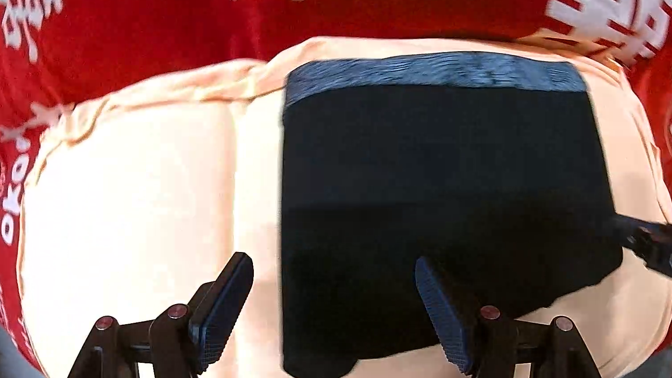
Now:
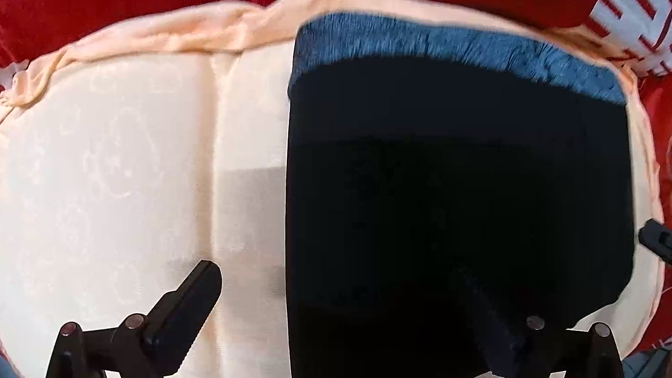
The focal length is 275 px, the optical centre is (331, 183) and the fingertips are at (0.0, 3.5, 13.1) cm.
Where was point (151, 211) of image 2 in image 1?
[185, 225]
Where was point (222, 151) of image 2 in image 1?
[241, 175]
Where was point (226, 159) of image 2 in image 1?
[244, 181]
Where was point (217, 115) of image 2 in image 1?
[237, 148]
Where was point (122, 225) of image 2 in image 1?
[161, 236]
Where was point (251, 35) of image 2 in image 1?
[259, 85]
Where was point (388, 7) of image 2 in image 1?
[362, 50]
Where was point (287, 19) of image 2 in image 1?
[283, 70]
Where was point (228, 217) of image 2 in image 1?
[246, 227]
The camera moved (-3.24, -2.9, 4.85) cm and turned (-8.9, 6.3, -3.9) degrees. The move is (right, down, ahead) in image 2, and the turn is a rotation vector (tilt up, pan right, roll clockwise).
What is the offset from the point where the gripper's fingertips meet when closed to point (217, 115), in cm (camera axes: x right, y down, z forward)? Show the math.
Same point in image 1: (237, 148)
Lens distortion: too large to triangulate
Depth: about 21.5 cm
Right of the camera: about -9.8 cm
Down from the camera: about -5.8 cm
Offset = (right, down, depth) - fingertips = (-9.8, -5.8, 21.5) - (0.0, 3.5, 13.1) = (-9.8, -9.3, 8.4) cm
Between the fingers? no
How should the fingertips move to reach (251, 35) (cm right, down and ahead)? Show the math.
Same point in image 1: (259, 85)
Lens distortion: too large to triangulate
Depth: about 20.4 cm
Right of the camera: about -6.9 cm
Down from the camera: about -12.6 cm
Offset = (right, down, depth) - fingertips = (-6.9, -12.6, 20.4) - (0.0, 3.5, 13.1) = (-6.9, -16.1, 7.3) cm
Between the fingers? no
